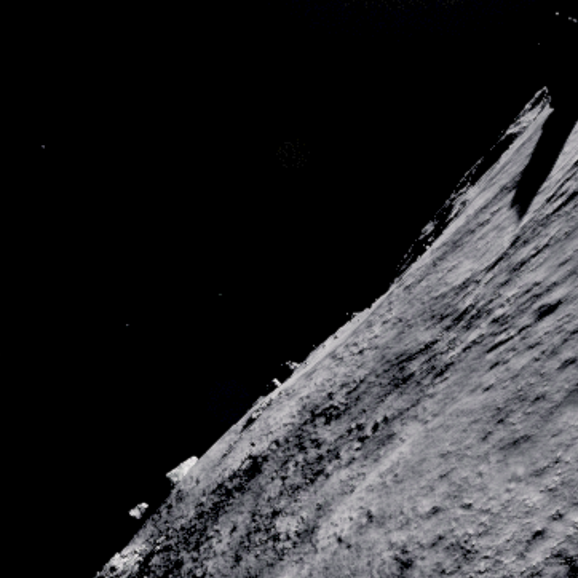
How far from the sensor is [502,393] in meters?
12.5

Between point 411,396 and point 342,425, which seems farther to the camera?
point 342,425

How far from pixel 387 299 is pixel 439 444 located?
124ft

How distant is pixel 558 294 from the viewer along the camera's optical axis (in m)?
13.9

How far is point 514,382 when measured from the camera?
40.3 feet

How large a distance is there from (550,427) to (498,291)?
11.4 meters

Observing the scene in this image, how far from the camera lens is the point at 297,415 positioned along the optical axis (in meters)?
41.5

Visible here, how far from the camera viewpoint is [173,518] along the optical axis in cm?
5327

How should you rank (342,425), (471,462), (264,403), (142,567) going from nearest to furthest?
(471,462) < (342,425) < (142,567) < (264,403)

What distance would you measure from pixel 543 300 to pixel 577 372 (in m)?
5.16

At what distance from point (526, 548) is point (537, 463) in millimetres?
1805

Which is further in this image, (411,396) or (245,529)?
(245,529)

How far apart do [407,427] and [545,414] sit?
8.66 meters

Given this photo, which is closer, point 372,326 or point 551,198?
point 551,198

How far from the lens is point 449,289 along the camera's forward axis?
30.6 m

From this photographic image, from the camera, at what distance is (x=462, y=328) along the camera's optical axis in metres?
21.6

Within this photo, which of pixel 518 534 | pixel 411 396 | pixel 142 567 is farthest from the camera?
pixel 142 567

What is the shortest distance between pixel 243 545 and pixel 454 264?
21.7m

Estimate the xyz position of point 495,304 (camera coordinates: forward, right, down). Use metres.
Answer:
(18.97, 7.46, 0.51)

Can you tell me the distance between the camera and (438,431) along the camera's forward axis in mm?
14645

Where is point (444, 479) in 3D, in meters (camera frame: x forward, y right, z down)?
(11.94, 3.48, 4.26)

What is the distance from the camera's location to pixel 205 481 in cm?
5441

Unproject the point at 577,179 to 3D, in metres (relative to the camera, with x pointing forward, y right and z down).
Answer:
(21.26, 11.75, -4.51)
